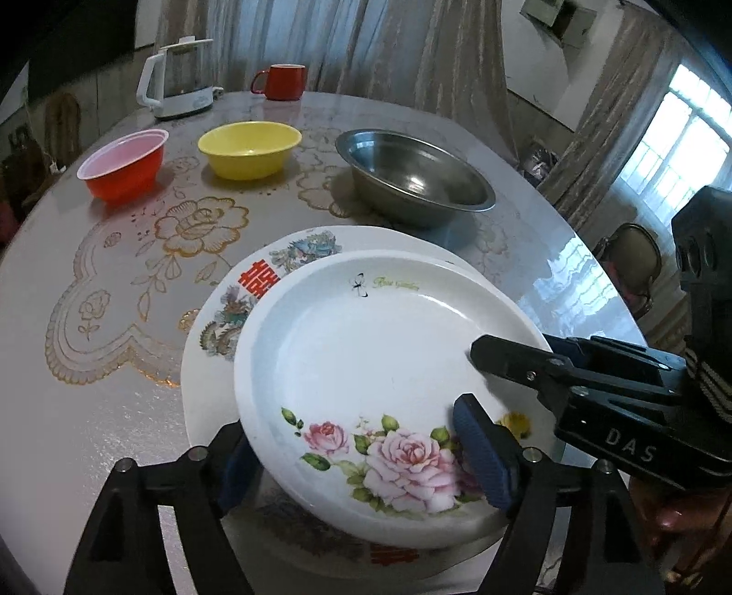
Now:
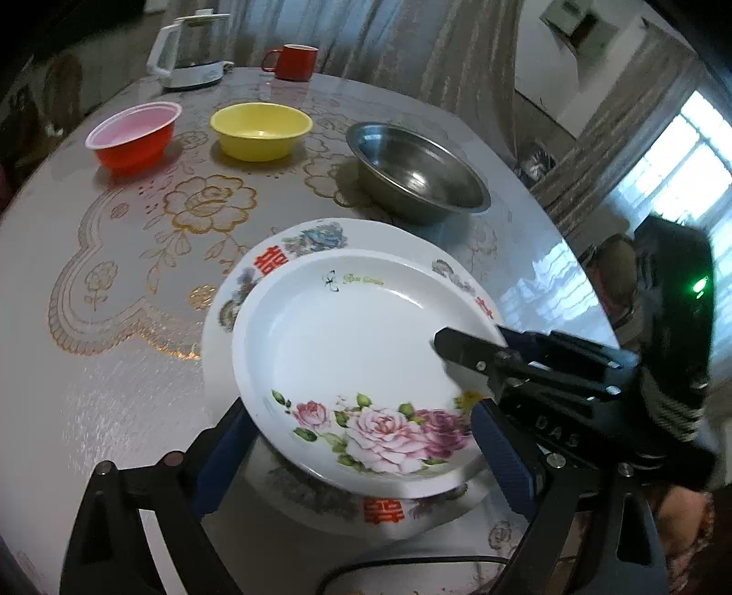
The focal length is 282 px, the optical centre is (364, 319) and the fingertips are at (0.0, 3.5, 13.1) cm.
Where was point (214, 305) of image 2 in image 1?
[194, 329]
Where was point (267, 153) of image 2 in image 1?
[258, 170]
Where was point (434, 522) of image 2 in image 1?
[454, 561]
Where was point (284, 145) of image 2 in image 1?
[274, 161]
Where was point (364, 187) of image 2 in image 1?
[361, 196]
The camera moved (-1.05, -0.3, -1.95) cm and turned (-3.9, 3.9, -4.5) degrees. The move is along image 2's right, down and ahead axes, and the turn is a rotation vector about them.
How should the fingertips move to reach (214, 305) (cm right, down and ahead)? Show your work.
Same point in image 1: (194, 329)
Lens distortion: too large to triangulate
Estimated depth ≈ 13.1 cm
Right of the camera ≈ -7.7 cm
Down from the camera ≈ -0.7 cm
Offset = (right, down, depth) - fingertips = (-7.7, -0.7, 13.1) - (0.0, 3.5, 13.1) = (-7.7, -4.2, 0.0) cm
Between the fingers? no
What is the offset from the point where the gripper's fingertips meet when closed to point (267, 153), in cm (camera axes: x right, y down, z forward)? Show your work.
Same point in image 1: (258, 170)
Lens distortion: too large to triangulate
Estimated depth ≈ 24.5 cm
Right of the camera ≈ -10.1 cm
Down from the camera ≈ -17.4 cm
Offset = (right, down, depth) - fingertips = (-10.1, -17.4, 24.5) - (0.0, 3.5, 13.1) = (-10.1, -20.9, 11.4) cm
Between the fingers? no
